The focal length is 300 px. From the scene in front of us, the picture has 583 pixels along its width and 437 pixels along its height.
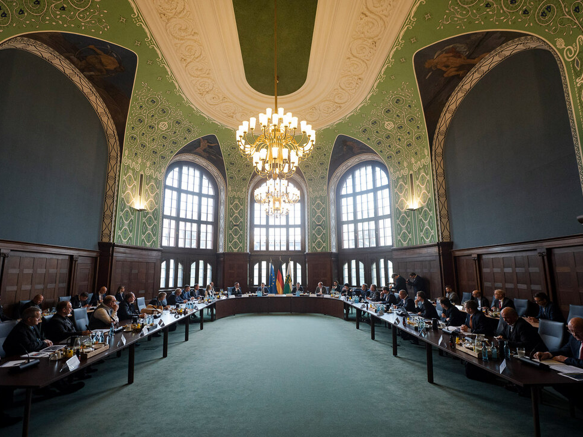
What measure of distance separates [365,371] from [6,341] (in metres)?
5.40

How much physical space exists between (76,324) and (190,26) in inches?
286

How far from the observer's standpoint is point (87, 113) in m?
8.96

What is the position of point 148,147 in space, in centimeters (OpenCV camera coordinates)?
(-544, -268, 1103)

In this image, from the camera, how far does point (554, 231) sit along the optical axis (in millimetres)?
6693

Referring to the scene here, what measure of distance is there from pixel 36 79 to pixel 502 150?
12004 mm

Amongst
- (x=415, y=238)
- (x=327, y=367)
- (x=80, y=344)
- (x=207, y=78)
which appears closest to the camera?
(x=80, y=344)

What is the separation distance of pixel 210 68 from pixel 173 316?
7.27 meters

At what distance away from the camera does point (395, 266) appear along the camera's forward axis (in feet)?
40.5

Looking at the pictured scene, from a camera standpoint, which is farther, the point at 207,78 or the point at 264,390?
the point at 207,78

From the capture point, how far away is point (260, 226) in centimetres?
1590

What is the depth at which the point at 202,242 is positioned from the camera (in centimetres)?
1476

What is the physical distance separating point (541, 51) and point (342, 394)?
833cm

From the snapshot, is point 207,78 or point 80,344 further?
point 207,78

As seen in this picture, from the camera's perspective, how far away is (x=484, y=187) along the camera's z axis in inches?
344

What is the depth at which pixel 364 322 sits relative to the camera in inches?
415

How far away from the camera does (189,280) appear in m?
13.9

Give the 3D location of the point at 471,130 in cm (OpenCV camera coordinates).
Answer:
(536, -263, 920)

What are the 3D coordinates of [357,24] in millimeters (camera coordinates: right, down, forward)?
(1631, -4880, 7569)

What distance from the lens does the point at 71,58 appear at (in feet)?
25.2

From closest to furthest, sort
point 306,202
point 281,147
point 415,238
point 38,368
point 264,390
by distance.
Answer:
point 38,368
point 264,390
point 281,147
point 415,238
point 306,202

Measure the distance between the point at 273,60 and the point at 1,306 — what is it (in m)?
9.16

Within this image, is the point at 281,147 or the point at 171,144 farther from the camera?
the point at 171,144
